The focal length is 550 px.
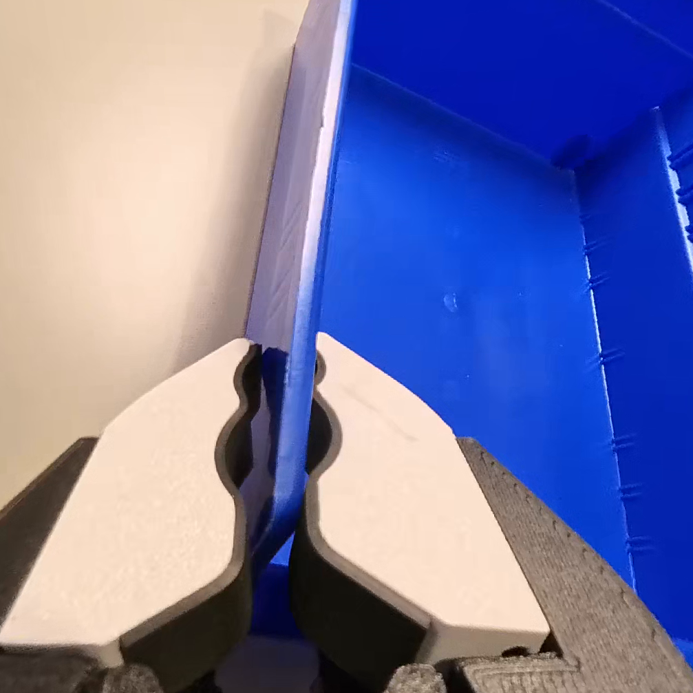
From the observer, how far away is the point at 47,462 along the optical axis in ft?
0.516

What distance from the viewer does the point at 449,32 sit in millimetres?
296

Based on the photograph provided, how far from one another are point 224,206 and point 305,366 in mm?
145

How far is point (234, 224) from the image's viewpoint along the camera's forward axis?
0.230 meters

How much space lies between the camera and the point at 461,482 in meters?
0.087

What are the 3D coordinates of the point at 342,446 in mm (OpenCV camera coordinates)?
(-1, 17, 92)

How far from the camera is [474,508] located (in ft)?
0.271

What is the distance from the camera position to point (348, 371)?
0.113 metres

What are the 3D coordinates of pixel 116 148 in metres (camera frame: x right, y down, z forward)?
(-0.093, -0.079, 0.217)

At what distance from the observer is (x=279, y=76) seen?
28.1 centimetres

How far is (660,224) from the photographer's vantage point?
0.297 metres

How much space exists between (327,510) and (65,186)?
0.583ft

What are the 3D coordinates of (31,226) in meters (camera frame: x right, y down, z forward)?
(-0.112, -0.042, 0.187)

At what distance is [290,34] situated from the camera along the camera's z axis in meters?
0.298

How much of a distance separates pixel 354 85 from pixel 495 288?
0.417ft
